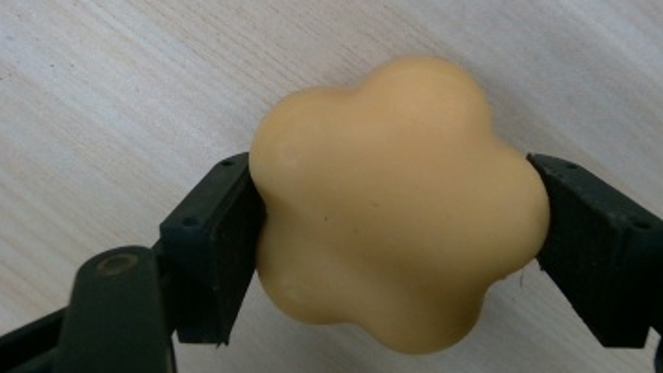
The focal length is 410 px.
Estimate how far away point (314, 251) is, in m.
0.072
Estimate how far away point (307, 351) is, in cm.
13.0
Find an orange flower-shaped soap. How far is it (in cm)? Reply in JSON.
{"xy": [405, 199], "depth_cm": 6.7}
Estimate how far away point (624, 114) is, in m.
0.115
